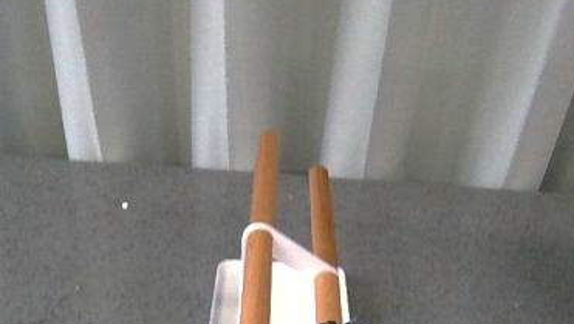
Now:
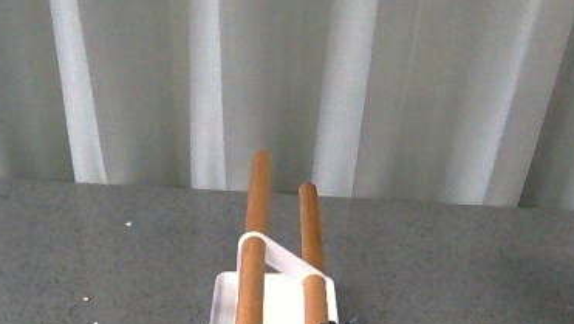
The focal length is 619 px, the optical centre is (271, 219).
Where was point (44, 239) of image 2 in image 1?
[34, 222]
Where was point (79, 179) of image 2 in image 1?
[73, 155]
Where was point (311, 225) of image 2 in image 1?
[322, 214]
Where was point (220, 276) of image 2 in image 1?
[222, 265]
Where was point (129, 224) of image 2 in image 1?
[125, 205]
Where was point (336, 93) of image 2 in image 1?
[349, 68]
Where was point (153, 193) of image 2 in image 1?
[152, 172]
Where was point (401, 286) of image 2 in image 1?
[416, 277]
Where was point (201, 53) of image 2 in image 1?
[204, 22]
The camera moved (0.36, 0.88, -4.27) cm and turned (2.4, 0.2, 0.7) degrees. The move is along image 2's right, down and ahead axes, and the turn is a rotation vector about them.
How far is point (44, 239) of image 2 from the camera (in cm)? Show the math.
Same point in image 1: (34, 222)
Lens distortion: small
Corrected for the turn = (34, 222) rotated by (-2.4, -0.2, -0.7) degrees = (31, 251)
Disparity in x = 31 − 44 = -13 px
Pixels from centre = 31 − 271 = -240 px
Depth = (focal length × move right − pixels from centre × move ahead) ÷ disparity = (619 × 0.36 − (-240) × (-4.27)) ÷ (-13) = (222.84 − 1024.8) ÷ (-13) = -801.96 ÷ (-13) = 61.7 cm
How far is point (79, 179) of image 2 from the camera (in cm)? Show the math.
Same point in image 1: (73, 155)
Lens distortion: small
Corrected for the turn = (73, 155) rotated by (-2.4, -0.2, -0.7) degrees = (71, 183)
Disparity in x = 71 − 79 = -8 px, too small to triangulate
Estimated depth ≈ 73.5 cm
